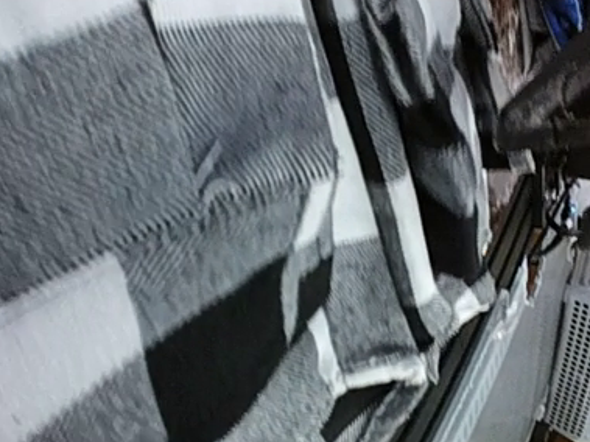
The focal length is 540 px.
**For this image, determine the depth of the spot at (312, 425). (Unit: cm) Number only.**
13.3

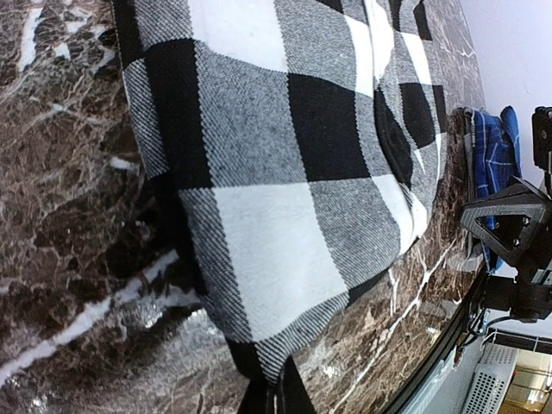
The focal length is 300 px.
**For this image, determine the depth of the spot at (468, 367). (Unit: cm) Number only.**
50.0

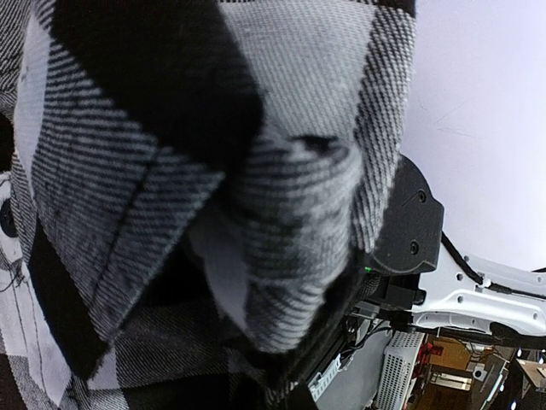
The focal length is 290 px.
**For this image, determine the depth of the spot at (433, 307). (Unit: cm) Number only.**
19.4

